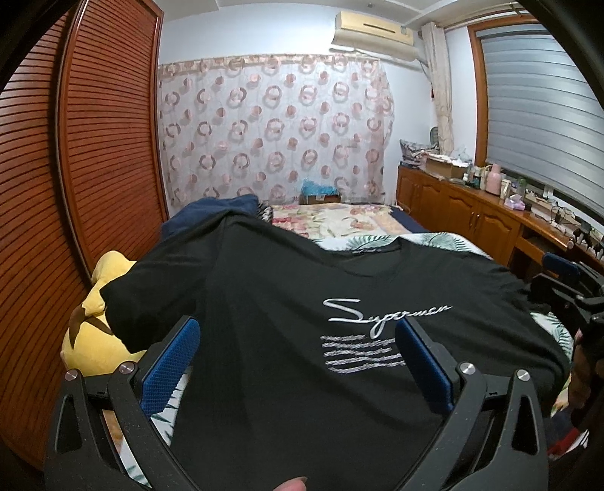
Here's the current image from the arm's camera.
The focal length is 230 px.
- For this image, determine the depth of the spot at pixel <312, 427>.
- about 15.1cm
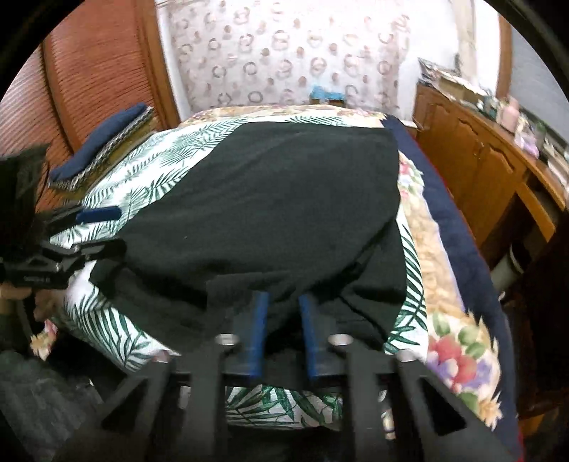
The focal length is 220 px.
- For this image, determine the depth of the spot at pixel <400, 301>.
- about 12.7cm
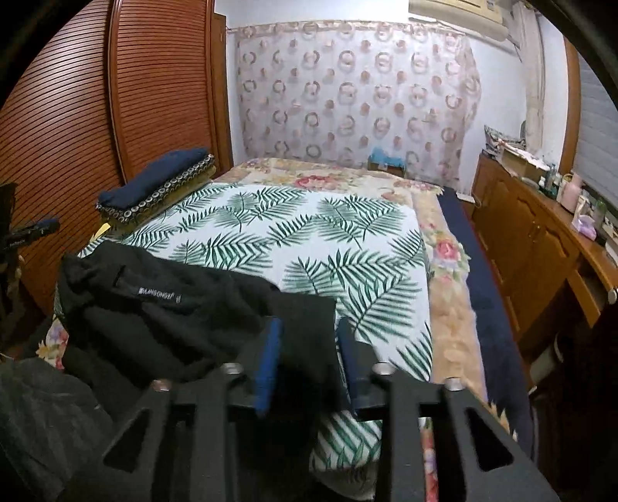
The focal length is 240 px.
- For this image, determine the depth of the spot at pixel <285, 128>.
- about 199.5cm
